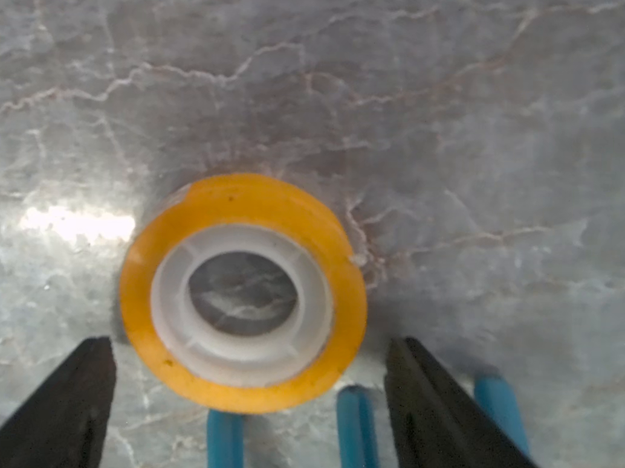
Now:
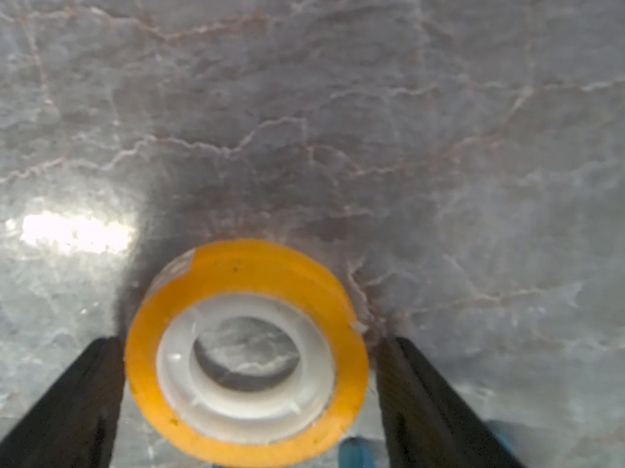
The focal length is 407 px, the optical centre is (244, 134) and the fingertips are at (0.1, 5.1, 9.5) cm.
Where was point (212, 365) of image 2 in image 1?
[208, 307]
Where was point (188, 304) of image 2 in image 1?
[183, 238]
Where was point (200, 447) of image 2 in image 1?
[195, 390]
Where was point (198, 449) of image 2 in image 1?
[193, 391]
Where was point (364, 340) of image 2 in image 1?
[364, 280]
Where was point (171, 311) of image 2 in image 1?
[165, 246]
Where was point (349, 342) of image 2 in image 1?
[347, 278]
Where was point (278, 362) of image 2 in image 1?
[275, 304]
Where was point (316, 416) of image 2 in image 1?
[313, 358]
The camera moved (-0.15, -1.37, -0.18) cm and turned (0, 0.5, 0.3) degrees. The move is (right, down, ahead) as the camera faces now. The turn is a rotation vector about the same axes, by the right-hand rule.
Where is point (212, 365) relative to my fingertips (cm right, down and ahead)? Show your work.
Match in image 1: (208, 307)
Lens distortion: small
Corrected for the turn = (208, 307) rotated by (0, -0.5, -0.3) degrees = (205, 307)
Shift in y = 307 - 365 = -58 px
Pixels from centre = 307 - 134 = 173 px
Depth = (focal length × move down - pixels from centre × move ahead) / shift = (407 × (-1.37) - 173 × (-0.18)) / (-58) = (-557.59 - (-31.14)) / (-58) = -526.45 / (-58) = 9.1 cm
Right of the camera ≈ -0.7 cm
Down from the camera ≈ 4.8 cm
From the fingertips = (right, down, depth) - fingertips = (-0.7, 4.8, 9.1) - (0.1, 5.1, 9.5) = (-0.8, -0.3, -0.4) cm
Between the fingers? yes
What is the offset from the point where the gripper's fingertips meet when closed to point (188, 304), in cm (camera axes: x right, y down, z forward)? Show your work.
Match in image 1: (183, 238)
Lens distortion: small
Corrected for the turn = (183, 238) rotated by (0, -0.5, -0.3) degrees = (180, 238)
Shift in y = 238 - 304 = -66 px
Pixels from centre = 238 - 134 = 104 px
Depth = (focal length × move down - pixels from centre × move ahead) / shift = (407 × (-1.37) - 104 × (-0.18)) / (-66) = (-557.59 - (-18.72)) / (-66) = -538.87 / (-66) = 8.2 cm
Right of the camera ≈ -1.1 cm
Down from the camera ≈ 3.2 cm
From the fingertips = (right, down, depth) - fingertips = (-1.1, 3.2, 8.2) - (0.1, 5.1, 9.5) = (-1.2, -1.9, -1.3) cm
Between the fingers? no
